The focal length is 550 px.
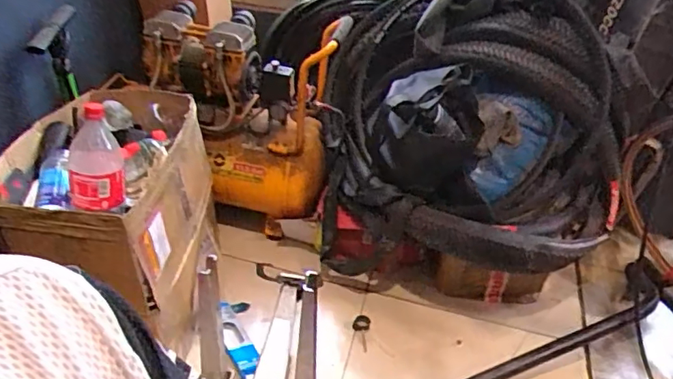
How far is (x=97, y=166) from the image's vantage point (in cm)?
100.3

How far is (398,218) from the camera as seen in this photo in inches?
51.90

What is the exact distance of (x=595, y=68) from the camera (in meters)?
1.196

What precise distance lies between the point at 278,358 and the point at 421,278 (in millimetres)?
469

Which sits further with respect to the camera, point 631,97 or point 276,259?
point 276,259

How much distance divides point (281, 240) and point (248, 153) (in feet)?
0.957

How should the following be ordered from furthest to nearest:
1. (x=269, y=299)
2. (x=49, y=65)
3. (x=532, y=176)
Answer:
1. (x=269, y=299)
2. (x=532, y=176)
3. (x=49, y=65)

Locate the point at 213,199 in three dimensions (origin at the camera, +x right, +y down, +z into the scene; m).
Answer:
(-0.348, 0.027, 1.555)

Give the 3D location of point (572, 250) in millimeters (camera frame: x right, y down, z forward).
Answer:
(556, 145, 1282)

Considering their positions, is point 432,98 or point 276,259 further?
point 276,259

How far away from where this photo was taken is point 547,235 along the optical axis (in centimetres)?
128.0

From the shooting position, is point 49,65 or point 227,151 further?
point 227,151

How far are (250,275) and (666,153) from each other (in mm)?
1176

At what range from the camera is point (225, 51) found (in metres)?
1.315

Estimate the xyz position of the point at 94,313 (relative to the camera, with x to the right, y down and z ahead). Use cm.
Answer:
(-11.9, 6.1, 27.2)

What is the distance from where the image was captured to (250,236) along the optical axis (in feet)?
5.222

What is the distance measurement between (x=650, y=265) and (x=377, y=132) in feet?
2.928

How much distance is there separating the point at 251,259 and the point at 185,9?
0.693 metres

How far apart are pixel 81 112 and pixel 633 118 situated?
128.4cm

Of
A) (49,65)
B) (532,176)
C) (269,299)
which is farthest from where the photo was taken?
(269,299)

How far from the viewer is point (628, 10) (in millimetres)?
1331

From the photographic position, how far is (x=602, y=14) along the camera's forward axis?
1.351 m

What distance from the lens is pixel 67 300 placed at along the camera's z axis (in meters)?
0.266
